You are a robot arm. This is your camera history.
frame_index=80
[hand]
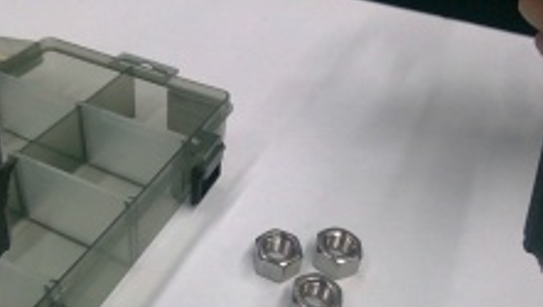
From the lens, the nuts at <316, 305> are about 24 cm away.
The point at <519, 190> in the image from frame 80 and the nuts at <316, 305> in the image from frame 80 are 16 cm apart.
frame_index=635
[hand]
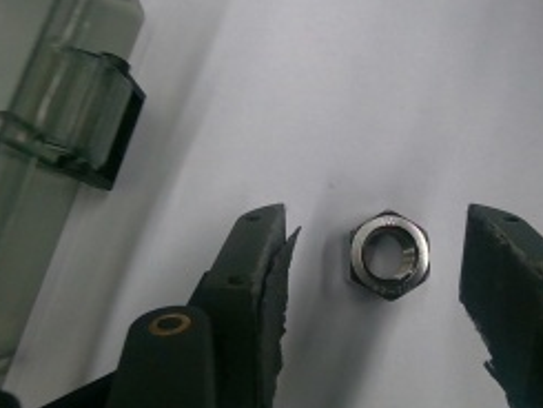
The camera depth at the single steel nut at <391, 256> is 13 cm.
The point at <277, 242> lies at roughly 9 cm from the camera.
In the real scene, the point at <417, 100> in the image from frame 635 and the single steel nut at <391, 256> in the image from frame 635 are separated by 5 cm, point to point.
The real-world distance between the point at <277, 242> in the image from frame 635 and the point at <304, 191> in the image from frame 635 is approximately 4 cm.
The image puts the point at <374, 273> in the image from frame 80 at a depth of 26 cm.
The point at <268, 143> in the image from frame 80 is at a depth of 33 cm.
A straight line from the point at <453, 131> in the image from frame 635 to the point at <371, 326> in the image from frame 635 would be 6 cm long.
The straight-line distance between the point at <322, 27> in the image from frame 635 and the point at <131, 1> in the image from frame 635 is 5 cm.
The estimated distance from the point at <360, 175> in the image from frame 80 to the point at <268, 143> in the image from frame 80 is 6 cm.
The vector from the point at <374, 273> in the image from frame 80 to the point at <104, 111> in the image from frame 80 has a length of 15 cm.
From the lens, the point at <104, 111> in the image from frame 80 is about 27 cm away.
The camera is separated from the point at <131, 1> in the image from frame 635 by 13 cm.
